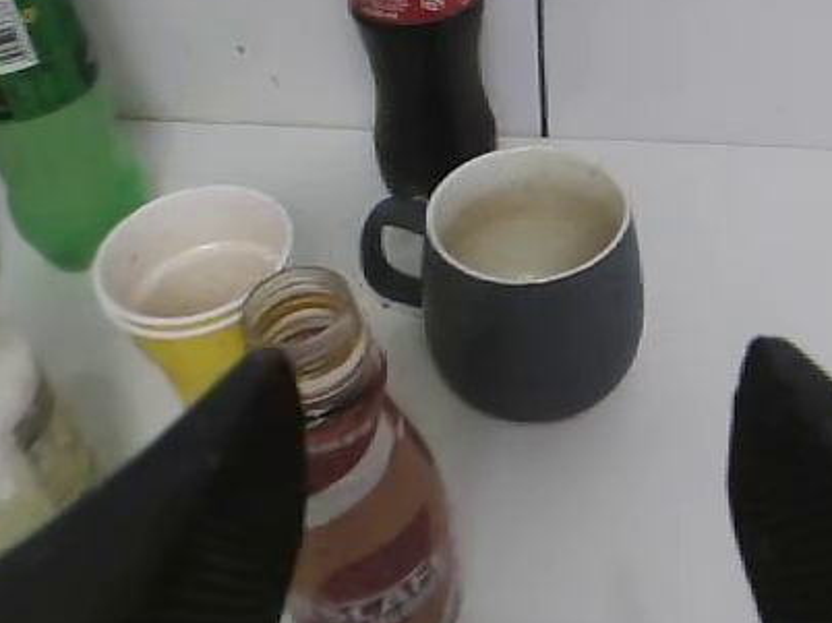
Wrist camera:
**Question:** Teleop here, how wide is the cup located at (530, 286) so I can set the jaws?
1. 2.8 cm
2. 9.0 cm
3. 5.0 cm
**Answer:** 2. 9.0 cm

